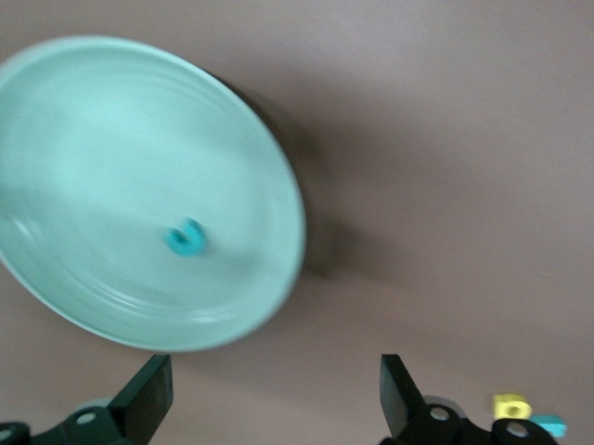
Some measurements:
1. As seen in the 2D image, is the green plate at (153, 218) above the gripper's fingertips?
Yes.
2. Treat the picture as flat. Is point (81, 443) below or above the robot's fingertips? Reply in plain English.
In the picture, point (81, 443) is below the robot's fingertips.
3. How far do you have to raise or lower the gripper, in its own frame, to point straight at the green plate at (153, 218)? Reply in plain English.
You'd move 6.1 cm up.
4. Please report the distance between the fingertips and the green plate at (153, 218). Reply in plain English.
The gap is 13.1 cm.
